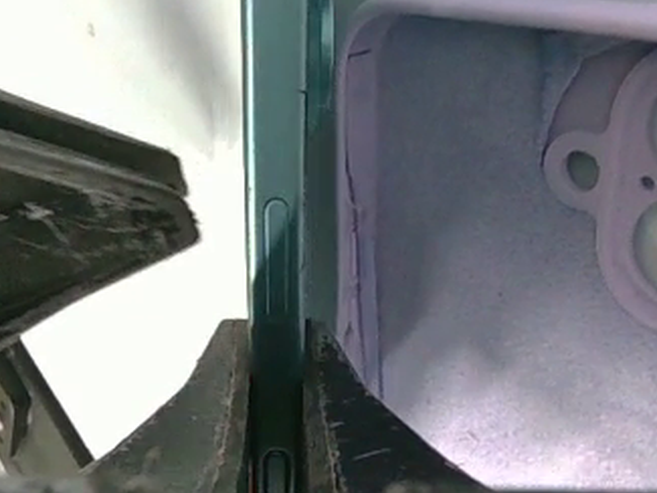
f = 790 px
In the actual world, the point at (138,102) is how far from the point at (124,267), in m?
0.065 m

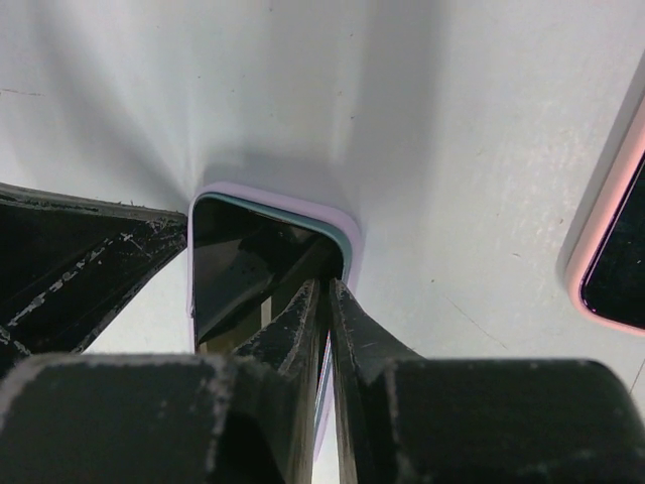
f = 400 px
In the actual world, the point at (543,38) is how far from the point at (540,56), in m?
0.005 m

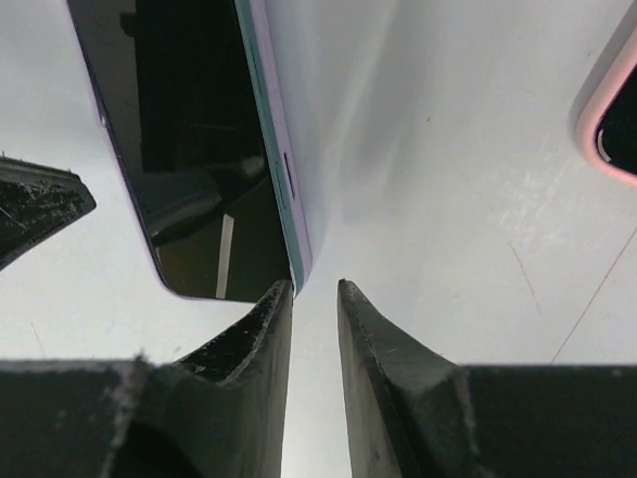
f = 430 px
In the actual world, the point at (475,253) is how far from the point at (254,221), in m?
0.088 m

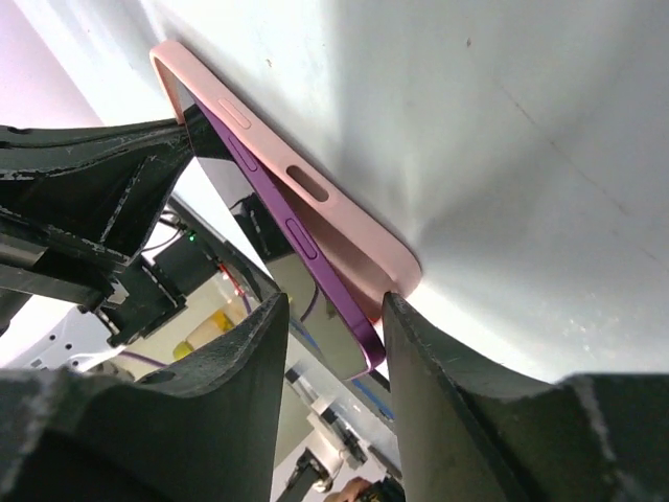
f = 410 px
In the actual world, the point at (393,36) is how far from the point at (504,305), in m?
0.080 m

